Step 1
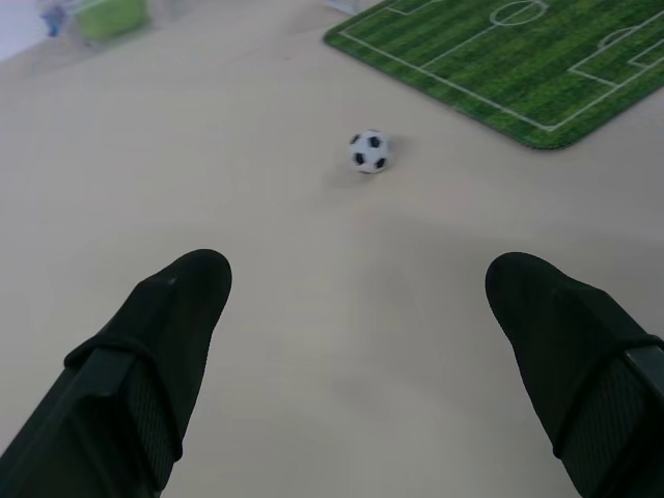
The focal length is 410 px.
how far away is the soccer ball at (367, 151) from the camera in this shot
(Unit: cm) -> 22.3
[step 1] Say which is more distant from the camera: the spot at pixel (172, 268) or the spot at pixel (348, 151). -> spot at pixel (348, 151)
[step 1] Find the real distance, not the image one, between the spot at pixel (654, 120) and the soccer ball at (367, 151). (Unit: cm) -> 13.4
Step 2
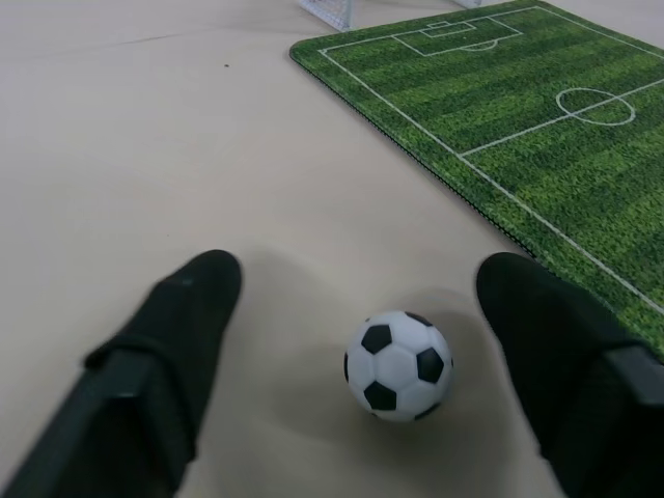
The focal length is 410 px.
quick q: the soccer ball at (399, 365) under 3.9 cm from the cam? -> no
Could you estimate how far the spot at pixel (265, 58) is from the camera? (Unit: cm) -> 21.8
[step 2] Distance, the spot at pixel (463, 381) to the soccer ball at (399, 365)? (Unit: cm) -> 2.4
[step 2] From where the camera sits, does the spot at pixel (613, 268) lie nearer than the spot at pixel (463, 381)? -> no
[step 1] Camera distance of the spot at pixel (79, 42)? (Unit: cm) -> 55.9
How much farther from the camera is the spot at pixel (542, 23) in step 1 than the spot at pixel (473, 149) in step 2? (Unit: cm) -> 11.1
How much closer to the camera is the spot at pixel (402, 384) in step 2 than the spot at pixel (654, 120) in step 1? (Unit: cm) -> 10.6
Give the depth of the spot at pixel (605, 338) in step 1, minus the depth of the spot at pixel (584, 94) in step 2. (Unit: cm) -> -13.0
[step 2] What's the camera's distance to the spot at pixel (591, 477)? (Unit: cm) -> 6.5
